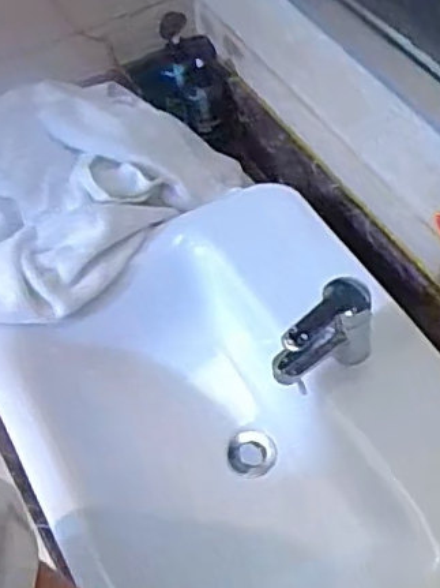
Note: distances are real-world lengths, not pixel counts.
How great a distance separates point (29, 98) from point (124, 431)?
1.380ft

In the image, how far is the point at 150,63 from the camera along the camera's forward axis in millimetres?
1055

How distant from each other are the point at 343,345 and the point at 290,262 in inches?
8.20

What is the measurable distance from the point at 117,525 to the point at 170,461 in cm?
11.6

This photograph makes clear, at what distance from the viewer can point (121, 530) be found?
30.00 inches

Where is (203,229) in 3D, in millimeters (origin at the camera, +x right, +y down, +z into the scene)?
(-20, -77, 932)

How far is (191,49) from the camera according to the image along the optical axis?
1042 millimetres

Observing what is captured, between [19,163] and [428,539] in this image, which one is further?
[19,163]

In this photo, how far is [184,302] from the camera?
924mm

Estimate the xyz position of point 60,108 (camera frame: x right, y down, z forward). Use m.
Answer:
(-0.193, -0.223, 0.941)

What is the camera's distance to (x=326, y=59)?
0.876m

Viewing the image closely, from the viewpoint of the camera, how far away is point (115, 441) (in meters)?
0.855

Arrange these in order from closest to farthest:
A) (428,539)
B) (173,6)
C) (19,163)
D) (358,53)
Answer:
(428,539) < (358,53) < (19,163) < (173,6)

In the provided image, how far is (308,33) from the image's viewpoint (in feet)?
2.900

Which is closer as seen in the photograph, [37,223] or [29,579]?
[29,579]

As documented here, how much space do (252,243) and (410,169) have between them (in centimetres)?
21.5

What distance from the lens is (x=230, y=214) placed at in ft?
3.084

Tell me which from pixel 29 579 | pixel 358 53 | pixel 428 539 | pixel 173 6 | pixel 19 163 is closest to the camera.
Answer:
pixel 29 579

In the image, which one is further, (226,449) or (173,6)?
(173,6)

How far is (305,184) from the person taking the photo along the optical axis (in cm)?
100.8

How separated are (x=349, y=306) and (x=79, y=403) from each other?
0.345 meters

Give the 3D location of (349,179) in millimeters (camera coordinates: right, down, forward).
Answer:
(155, -135, 920)

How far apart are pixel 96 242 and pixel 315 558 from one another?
42.1 cm
